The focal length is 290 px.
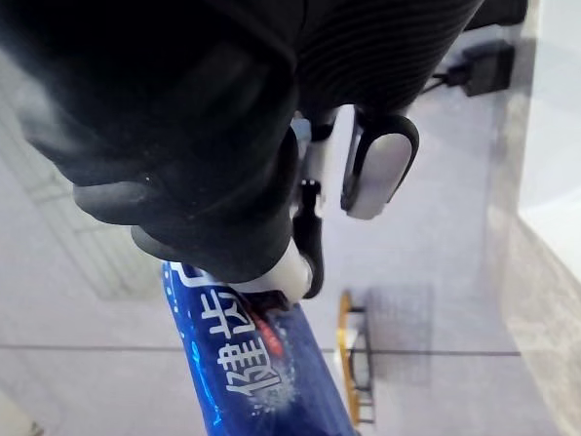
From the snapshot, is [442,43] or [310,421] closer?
[442,43]

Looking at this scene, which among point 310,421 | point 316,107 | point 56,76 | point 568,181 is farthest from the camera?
point 568,181

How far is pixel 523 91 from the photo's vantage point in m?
0.30

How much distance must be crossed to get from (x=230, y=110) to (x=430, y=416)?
3.131 ft

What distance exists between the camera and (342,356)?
524mm

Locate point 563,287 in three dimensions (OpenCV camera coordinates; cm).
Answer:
(25.2, 6.4, 27.3)

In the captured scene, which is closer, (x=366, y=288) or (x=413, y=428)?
(x=366, y=288)

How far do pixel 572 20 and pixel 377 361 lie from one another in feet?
2.19

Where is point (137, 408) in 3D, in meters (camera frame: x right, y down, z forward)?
(-0.508, 0.634, 0.952)

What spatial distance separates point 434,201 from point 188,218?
48.3cm

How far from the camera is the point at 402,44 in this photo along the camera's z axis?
6.8 centimetres

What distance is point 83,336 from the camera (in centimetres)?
83.5

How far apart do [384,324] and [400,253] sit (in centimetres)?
19.1

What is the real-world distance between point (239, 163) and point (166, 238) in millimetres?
30

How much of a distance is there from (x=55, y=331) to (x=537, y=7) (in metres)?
1.21

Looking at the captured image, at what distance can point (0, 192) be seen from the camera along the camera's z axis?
654 millimetres

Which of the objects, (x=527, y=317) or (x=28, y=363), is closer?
(x=527, y=317)

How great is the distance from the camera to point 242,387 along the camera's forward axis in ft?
0.36

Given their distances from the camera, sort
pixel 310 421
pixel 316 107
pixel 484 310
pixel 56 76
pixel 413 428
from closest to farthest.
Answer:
pixel 56 76 → pixel 316 107 → pixel 310 421 → pixel 484 310 → pixel 413 428

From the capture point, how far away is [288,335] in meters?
0.12

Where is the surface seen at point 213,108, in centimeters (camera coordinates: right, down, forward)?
(-1.3, -1.8, 4.8)

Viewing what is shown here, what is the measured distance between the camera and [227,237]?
7.7cm

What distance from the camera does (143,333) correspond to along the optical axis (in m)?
0.77
